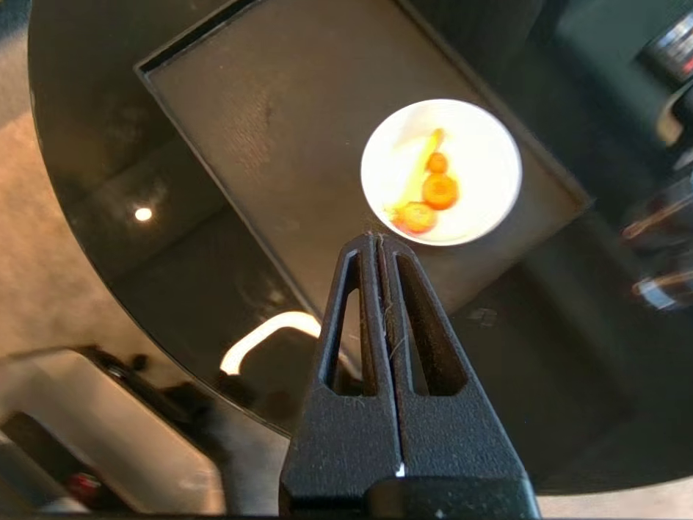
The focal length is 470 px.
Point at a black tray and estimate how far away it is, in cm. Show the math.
Location: (280, 81)
Endpoints: (249, 225), (460, 59)
Size in the image = √((460 − 249)² + (225 − 59)²) = 268 px
True size ≈ 25.5 cm
Distance = focal length × true size ÷ size in the image = 470 × 25.5 ÷ 268 = 44.7 cm
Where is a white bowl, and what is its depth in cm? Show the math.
Location: (479, 145)
Endpoints: (361, 172), (521, 172)
Size in the image = 521 − 361 = 160 px
True size ≈ 12.8 cm
Distance = focal length × true size ÷ size in the image = 470 × 12.8 ÷ 160 = 37.6 cm
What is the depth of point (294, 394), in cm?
39.9
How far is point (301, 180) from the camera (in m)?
0.436
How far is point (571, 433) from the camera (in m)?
0.381
